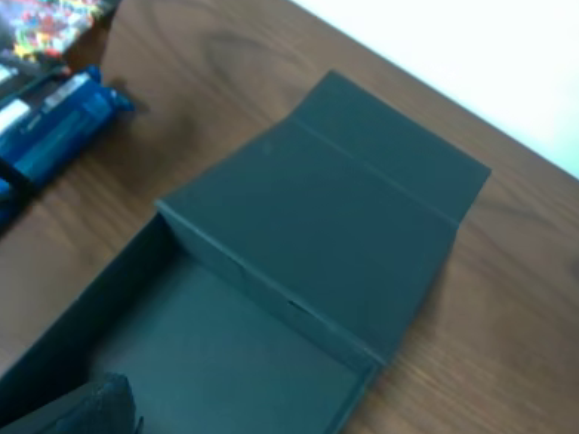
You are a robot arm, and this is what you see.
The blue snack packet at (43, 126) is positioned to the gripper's left.
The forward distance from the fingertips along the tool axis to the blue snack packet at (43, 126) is 13.2in.
